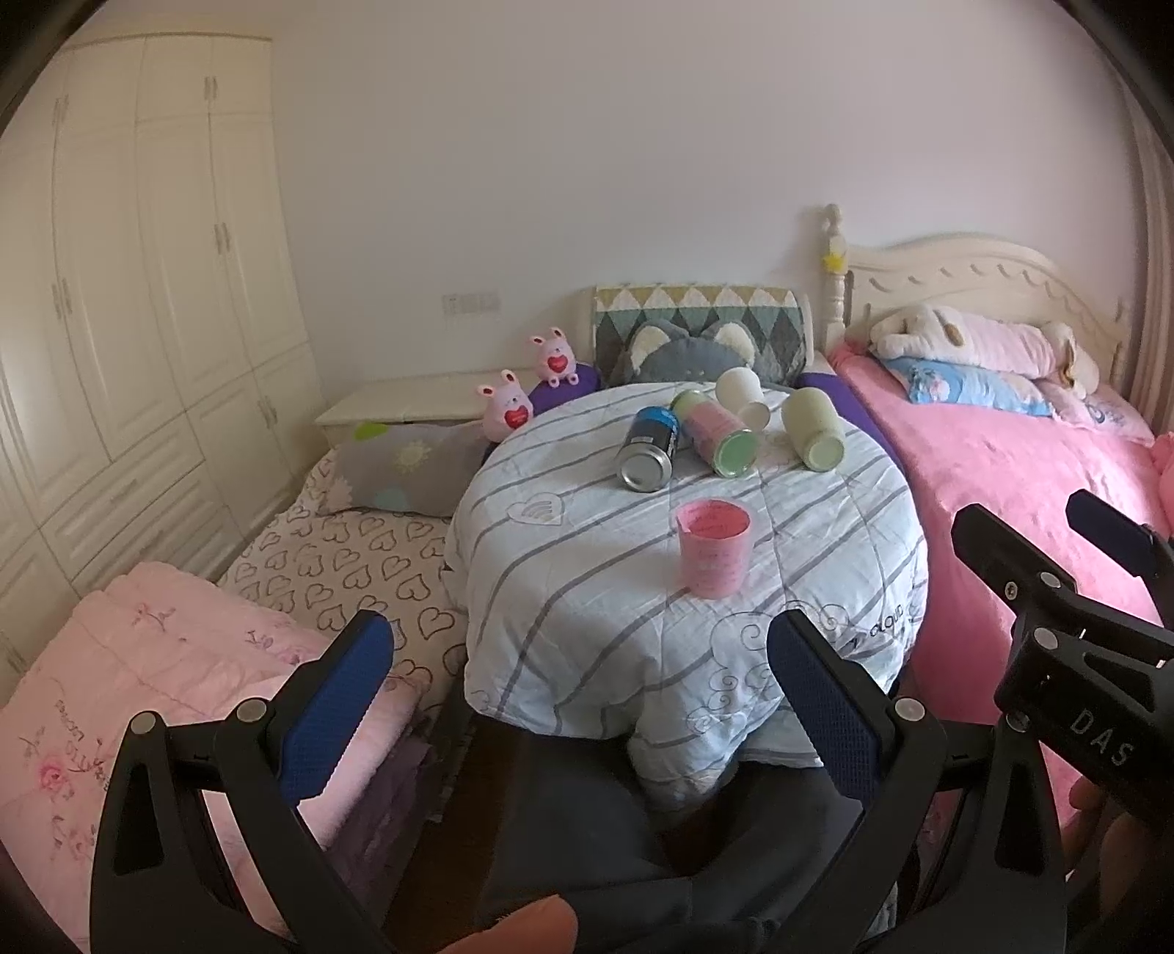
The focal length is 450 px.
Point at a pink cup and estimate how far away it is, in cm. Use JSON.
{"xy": [706, 564], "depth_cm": 34.5}
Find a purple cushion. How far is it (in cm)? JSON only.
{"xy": [858, 412], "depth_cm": 93.6}
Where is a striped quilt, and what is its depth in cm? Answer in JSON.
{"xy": [588, 641], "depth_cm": 37.7}
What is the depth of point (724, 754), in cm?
37.2
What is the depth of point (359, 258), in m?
1.615
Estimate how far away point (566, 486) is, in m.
0.534
